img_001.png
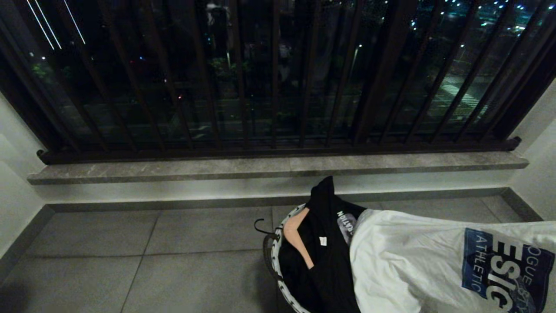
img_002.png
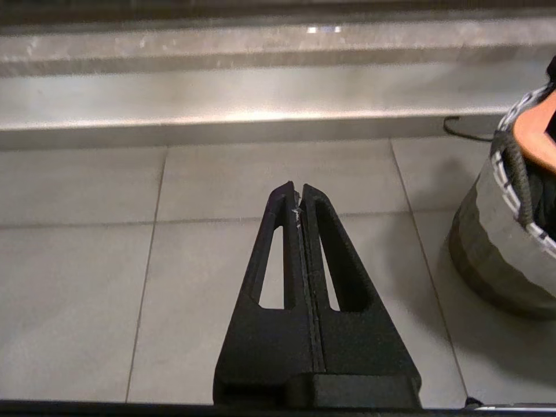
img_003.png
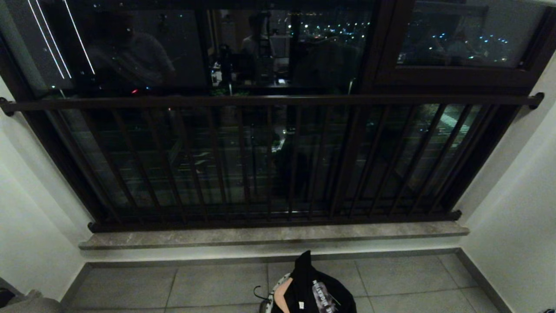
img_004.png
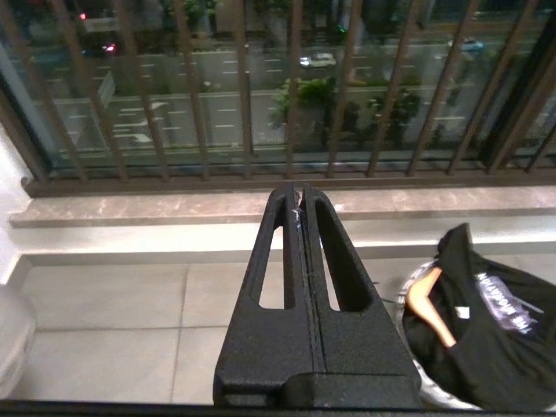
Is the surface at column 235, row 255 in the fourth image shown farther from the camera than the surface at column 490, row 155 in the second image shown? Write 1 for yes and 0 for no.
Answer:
1
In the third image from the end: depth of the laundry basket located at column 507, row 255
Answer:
564 millimeters
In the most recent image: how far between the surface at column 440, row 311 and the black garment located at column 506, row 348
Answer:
145 millimeters
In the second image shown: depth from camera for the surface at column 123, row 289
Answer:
762 millimeters
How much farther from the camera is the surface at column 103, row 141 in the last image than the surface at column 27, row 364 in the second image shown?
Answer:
388 millimeters
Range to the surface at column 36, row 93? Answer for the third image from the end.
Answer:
849 millimeters
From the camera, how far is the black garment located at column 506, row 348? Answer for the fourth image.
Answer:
827 millimeters
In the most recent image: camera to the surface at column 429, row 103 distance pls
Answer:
1023 millimeters
